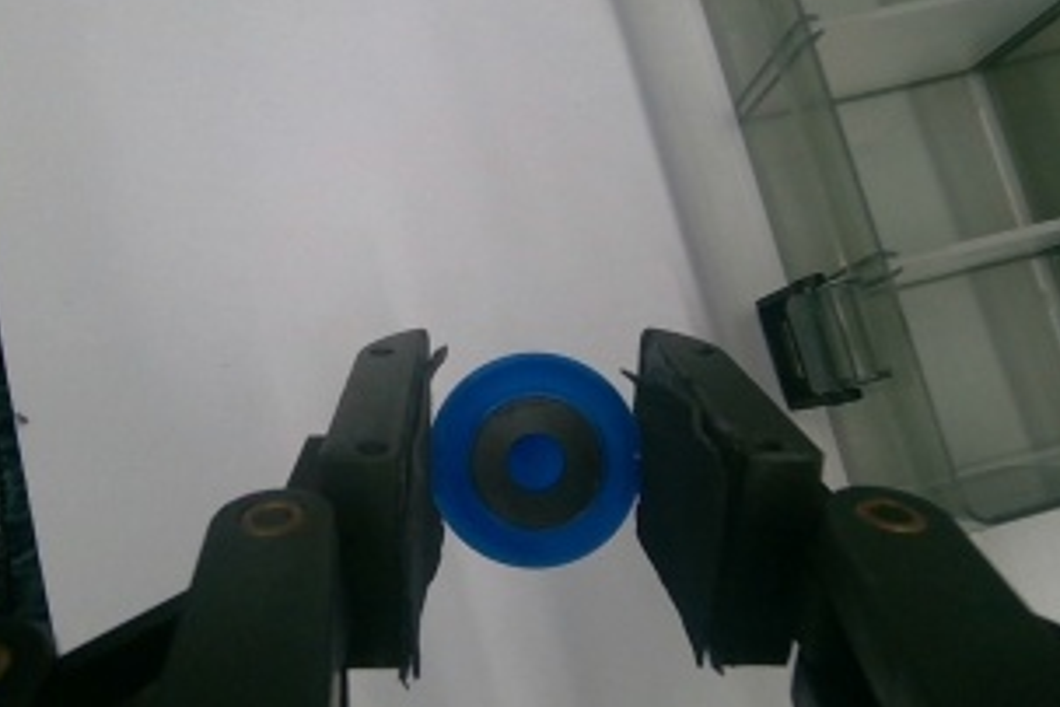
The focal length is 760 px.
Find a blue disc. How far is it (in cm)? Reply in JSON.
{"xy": [533, 425], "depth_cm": 8.6}
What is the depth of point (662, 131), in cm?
18.7
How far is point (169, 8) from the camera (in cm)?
18.9
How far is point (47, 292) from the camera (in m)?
0.178
